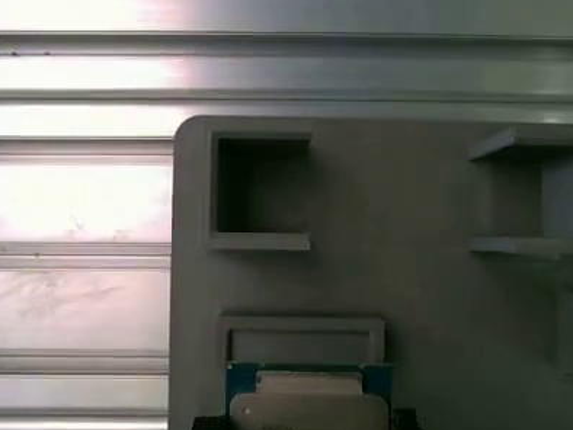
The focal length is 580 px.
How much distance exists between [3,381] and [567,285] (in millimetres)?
212

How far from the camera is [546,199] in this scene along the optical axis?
0.210 meters

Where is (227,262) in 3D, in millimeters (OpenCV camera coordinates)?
(-21, 17, 208)

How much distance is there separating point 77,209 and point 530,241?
156 millimetres

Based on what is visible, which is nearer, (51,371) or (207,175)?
(207,175)

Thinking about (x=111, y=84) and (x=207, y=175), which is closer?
(x=207, y=175)

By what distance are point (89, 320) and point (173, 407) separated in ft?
0.148

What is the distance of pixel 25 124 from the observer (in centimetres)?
21.4

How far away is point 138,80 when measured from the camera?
0.709 feet

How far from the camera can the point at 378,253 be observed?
8.26 inches

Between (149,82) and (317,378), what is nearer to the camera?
(317,378)

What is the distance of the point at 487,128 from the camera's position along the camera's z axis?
0.699ft

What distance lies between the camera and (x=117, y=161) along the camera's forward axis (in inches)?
8.47

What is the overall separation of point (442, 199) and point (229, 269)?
8.2 centimetres

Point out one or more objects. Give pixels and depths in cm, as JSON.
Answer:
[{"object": "grey fixture plate", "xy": [450, 337], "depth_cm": 21.0}]

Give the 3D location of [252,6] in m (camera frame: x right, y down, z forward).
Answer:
(-0.013, -0.079, 0.217)

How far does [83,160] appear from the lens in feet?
0.706

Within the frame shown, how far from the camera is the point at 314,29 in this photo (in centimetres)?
21.8
